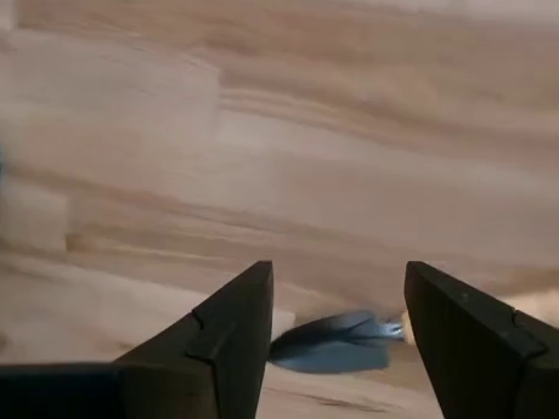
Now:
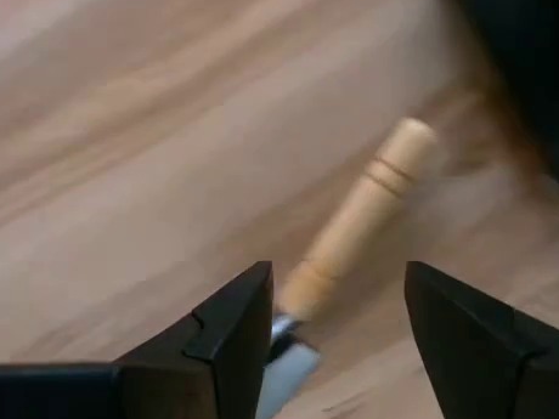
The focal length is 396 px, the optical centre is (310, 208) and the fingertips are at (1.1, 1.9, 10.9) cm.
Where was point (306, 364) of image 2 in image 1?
[380, 361]
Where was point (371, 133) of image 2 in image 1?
out of view
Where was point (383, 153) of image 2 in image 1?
out of view
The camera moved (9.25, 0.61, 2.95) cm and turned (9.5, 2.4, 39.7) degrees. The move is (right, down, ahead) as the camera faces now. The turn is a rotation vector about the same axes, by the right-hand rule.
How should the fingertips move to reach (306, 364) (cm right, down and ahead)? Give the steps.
Same point in image 1: (380, 361)
Lens distortion: small
Corrected for the turn = (380, 361) rotated by (-9.5, -2.4, -39.7) degrees = (477, 353)
Disparity in x = 477 - 306 = 171 px
Pixels from centre = 477 - 310 = 167 px
Depth = (focal length * move right - pixels from centre * move ahead) / disparity = (396 * 9.25 - 167 * 2.95) / 171 = (3663 - 492.65) / 171 = 3170.35 / 171 = 18.5 cm
Right of the camera = (x - centre x) * depth / focal length = (306 - 310) * 18.5 / 396 = -0.2 cm
Down from the camera = (y - centre y) * depth / focal length = (364 - 208) * 18.5 / 396 = 7.3 cm
Offset = (right, down, depth) - fingertips = (-0.2, 7.3, 18.5) - (1.1, 1.9, 10.9) = (-1.3, 5.4, 7.6) cm
Is that point where the fingertips would close? no
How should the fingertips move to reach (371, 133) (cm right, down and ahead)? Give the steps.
Same point in image 1: out of view, so can't triangulate
Depth by eye ~ 17.6 cm
Right of the camera = (x - centre x) * depth / focal length = (371 - 310) * 17.6 / 396 = 2.7 cm
Down from the camera = (y - centre y) * depth / focal length = (133 - 208) * 17.6 / 396 = -3.3 cm
Offset = (right, down, depth) - fingertips = (2.7, -3.3, 17.6) - (1.1, 1.9, 10.9) = (1.6, -5.2, 6.7) cm
Is that point where the fingertips would close? no
